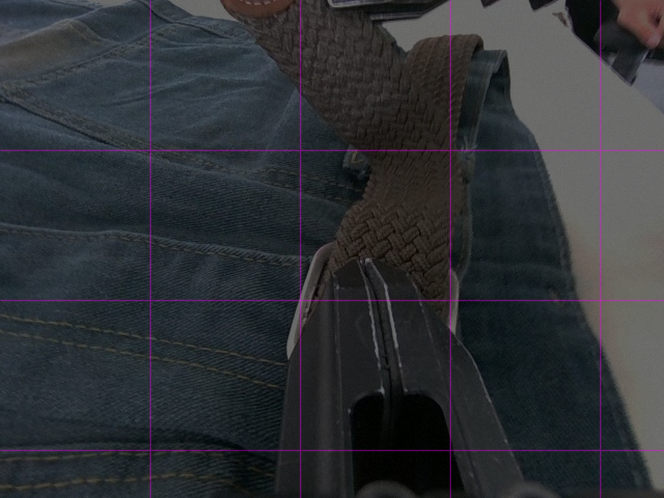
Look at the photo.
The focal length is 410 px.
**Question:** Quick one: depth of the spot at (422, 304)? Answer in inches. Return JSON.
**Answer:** {"estimate_in": 2.9}

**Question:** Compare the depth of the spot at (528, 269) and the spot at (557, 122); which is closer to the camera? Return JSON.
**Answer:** {"estimate": "spot at (528, 269)"}

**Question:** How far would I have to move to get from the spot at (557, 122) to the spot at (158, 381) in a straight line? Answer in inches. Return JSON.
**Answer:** {"estimate_in": 9.2}

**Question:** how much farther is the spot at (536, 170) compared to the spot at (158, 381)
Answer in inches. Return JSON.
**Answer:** {"estimate_in": 2.7}

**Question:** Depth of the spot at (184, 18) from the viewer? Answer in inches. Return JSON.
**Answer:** {"estimate_in": 12.6}

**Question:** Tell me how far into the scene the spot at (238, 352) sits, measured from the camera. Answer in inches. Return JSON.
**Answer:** {"estimate_in": 4.3}

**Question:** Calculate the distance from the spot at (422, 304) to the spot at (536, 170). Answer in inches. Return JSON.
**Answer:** {"estimate_in": 5.1}

